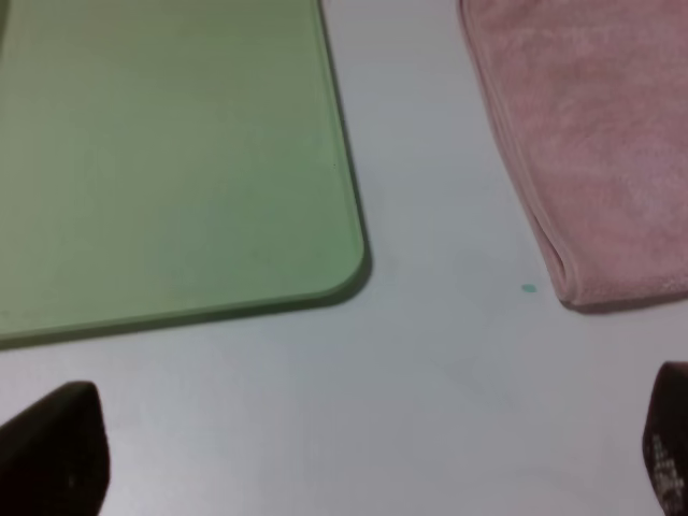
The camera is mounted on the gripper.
Tell me: the spot at pixel [112, 105] or the spot at pixel [466, 298], which is nearer the camera?
Answer:
The spot at pixel [466, 298]
Camera distance of the spot at pixel [321, 124], in cm?
Answer:
About 47.5cm
Tell which is farther away: the spot at pixel [676, 17] or the spot at pixel [69, 242].
Answer:
The spot at pixel [676, 17]
Which is further off, the spot at pixel [225, 381] or the spot at pixel [406, 216]?
Answer:
The spot at pixel [406, 216]
how far the spot at pixel [676, 17] from the spot at pixel [321, 124]
Give it in cm.
Answer:
About 30.3cm
